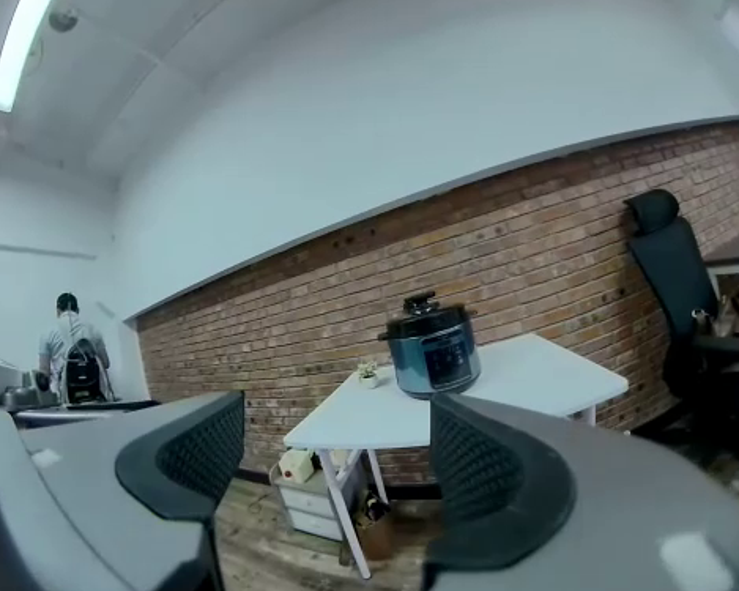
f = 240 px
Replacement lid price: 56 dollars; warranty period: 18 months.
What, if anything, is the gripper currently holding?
Nothing; it is empty
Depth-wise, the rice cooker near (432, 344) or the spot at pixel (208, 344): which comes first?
the rice cooker near (432, 344)
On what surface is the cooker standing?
The cooker is standing on a white table.
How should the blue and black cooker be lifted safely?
By both side handles, kept level
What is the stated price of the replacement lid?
The replacement lid is priced at 56 dollars.
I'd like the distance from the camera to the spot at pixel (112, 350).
59.6 in
